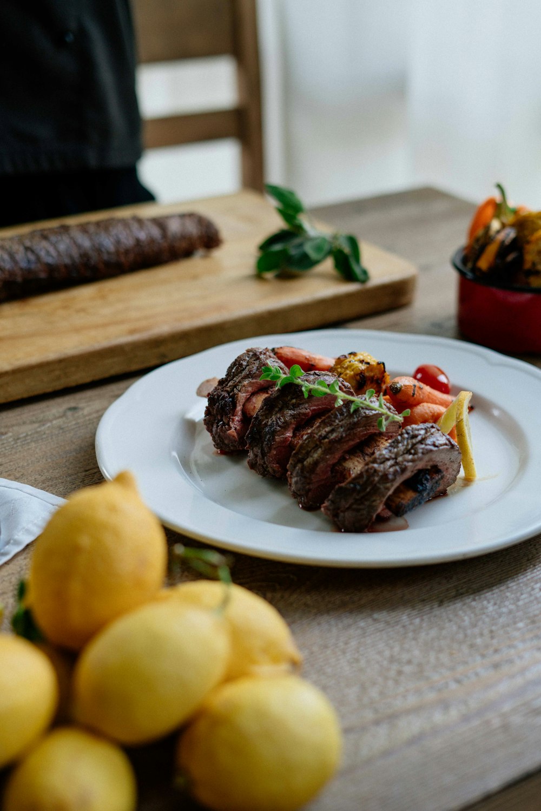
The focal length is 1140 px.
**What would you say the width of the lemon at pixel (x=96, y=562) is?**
A grasp on the lemon at pixel (x=96, y=562) requires a jaw opening of about 5.6 centimetres.

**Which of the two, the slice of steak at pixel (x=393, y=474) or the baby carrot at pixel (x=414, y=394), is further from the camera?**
Of the slice of steak at pixel (x=393, y=474) and the baby carrot at pixel (x=414, y=394), the one with the larger depth is the baby carrot.

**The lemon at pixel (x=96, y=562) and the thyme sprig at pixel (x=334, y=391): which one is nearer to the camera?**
Looking at the lemon at pixel (x=96, y=562) and the thyme sprig at pixel (x=334, y=391), what sits nearer the lens is the lemon.

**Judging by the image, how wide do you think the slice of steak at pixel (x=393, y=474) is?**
The width across the slice of steak at pixel (x=393, y=474) works out to 3.6 centimetres.

